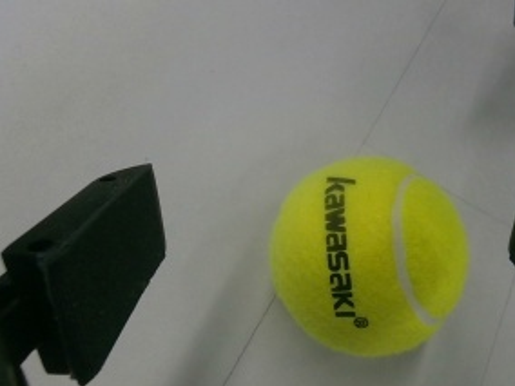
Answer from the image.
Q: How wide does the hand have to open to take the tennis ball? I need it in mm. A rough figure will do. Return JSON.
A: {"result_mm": 59}
